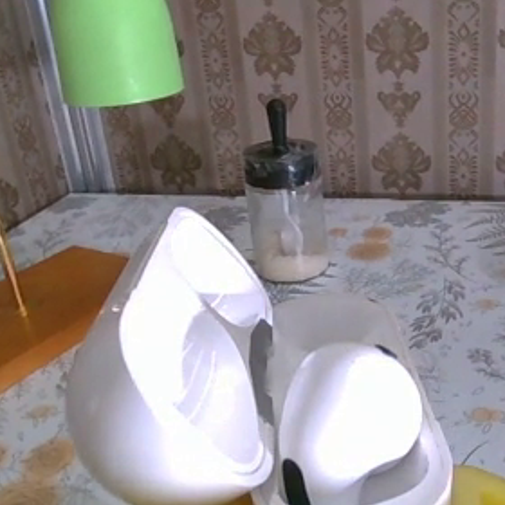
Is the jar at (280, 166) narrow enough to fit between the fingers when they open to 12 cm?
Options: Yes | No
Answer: Yes
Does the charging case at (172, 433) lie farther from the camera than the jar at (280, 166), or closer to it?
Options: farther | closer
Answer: closer
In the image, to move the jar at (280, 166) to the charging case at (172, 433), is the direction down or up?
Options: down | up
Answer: down
